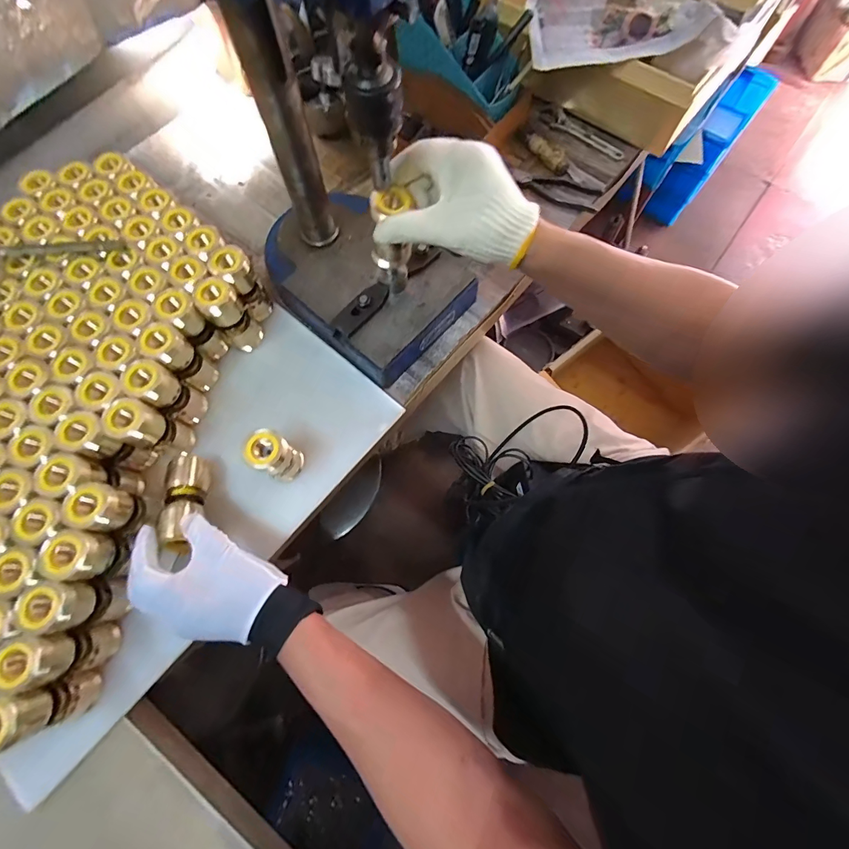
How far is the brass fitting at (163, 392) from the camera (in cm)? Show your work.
Edges: (125, 369), (205, 413)
Actual size: about 9.9 cm
Size in pixels = sqrt((205 - 125)^2 + (413 - 369)^2) = 91 px
Focal length: about 400 px
Distance from the camera = focal length * actual size / size in pixels = 400 * 9.9 / 91 = 43.5 cm
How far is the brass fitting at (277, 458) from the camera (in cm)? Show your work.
Edges: (246, 441), (302, 469)
Actual size: about 6.5 cm
Size in pixels = sqrt((302 - 246)^2 + (469 - 441)^2) = 63 px
Distance from the camera = focal length * actual size / size in pixels = 400 * 6.5 / 63 = 41.3 cm
